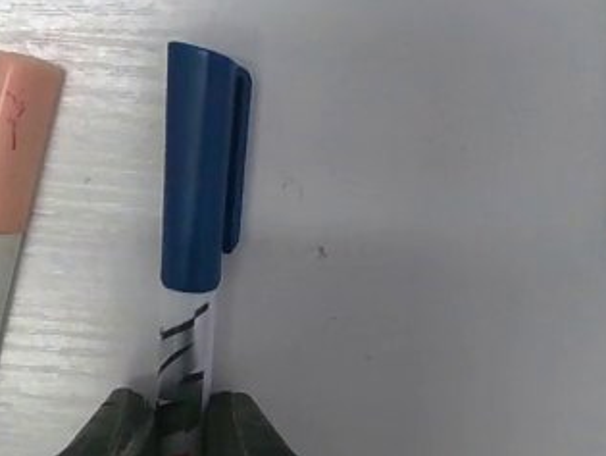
**distance camera point (343,89)
In centimeters, please. A rough figure will do. Answer in JSON.**
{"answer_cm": 14}

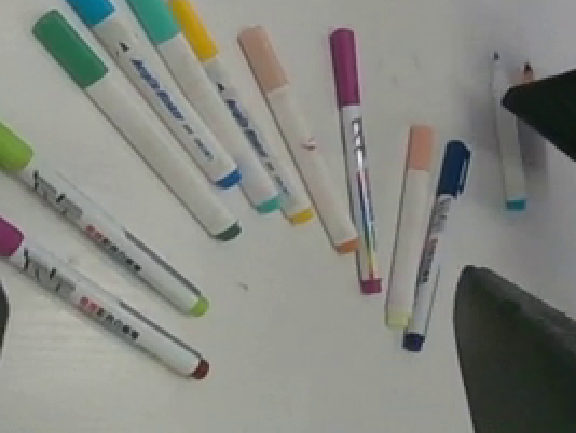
**distance camera point (434,126)
In centimeters, please. A rough figure will do. Answer in JSON.**
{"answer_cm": 52}

